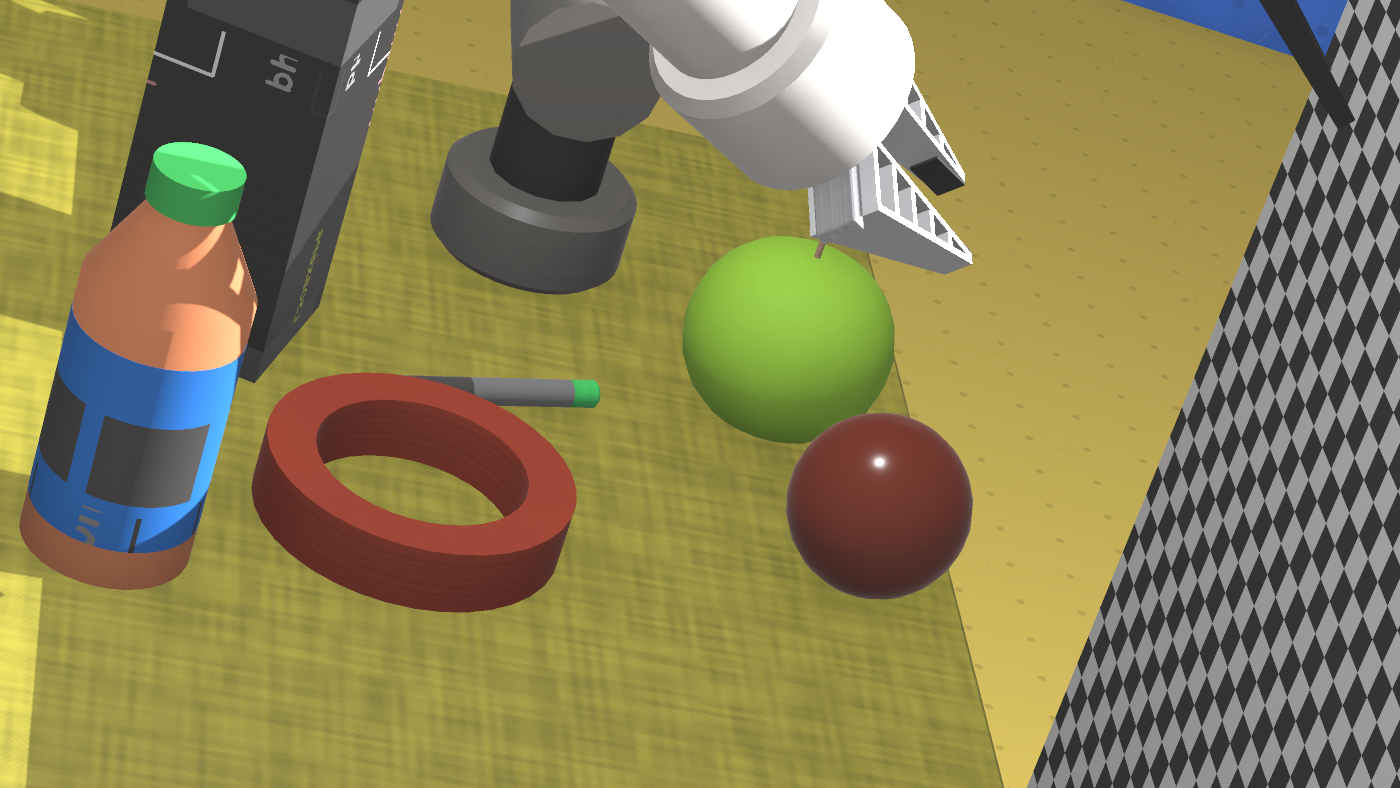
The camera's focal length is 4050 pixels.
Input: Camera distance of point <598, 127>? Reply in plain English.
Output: It's about 1.5 metres away.
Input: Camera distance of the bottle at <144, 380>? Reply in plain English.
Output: It's about 1.3 metres away.
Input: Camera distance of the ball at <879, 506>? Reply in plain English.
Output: It's about 1.4 metres away.
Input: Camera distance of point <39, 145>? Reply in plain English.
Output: It's about 1.6 metres away.
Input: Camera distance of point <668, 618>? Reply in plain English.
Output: It's about 1.4 metres away.
